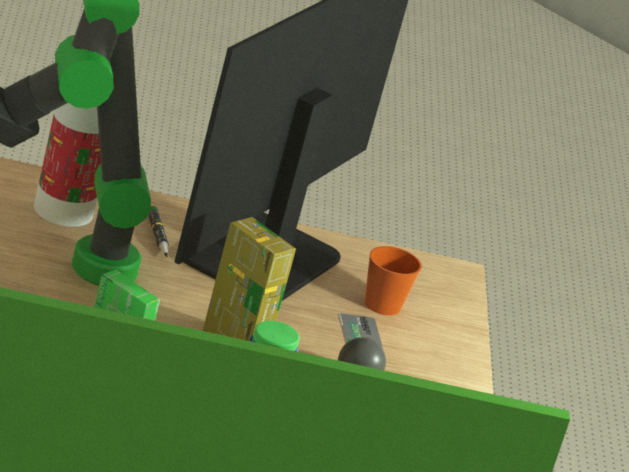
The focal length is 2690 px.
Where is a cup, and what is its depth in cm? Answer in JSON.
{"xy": [390, 279], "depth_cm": 384.5}
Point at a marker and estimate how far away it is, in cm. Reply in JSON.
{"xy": [158, 230], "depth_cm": 390.9}
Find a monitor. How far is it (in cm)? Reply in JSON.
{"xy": [288, 127], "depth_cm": 380.1}
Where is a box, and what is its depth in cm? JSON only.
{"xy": [248, 280], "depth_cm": 363.1}
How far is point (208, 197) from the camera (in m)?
3.662
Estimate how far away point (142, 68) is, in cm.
625.7
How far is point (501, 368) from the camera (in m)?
5.463
